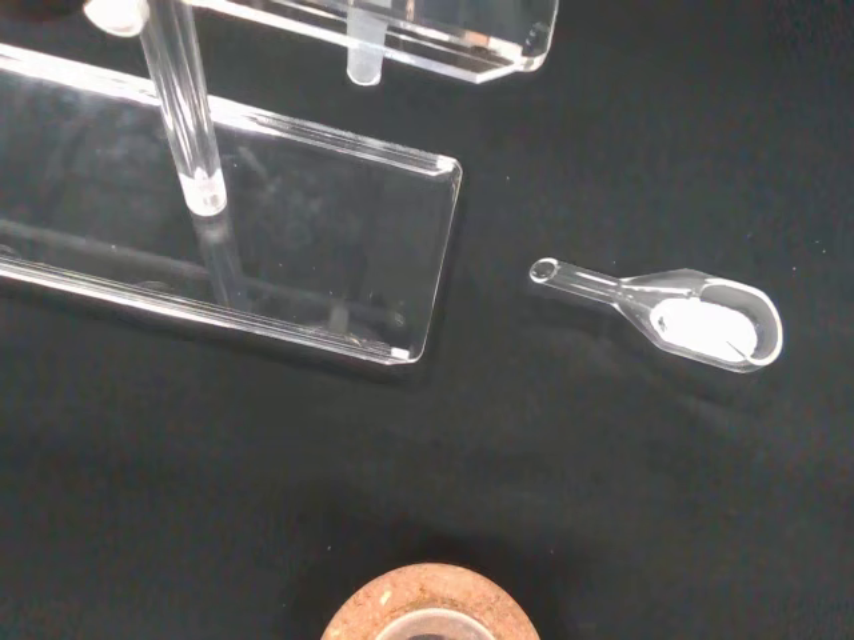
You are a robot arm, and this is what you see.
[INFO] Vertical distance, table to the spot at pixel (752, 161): 0.000 metres
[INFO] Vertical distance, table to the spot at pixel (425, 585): 0.024 metres
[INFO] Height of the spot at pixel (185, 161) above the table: 0.044 metres
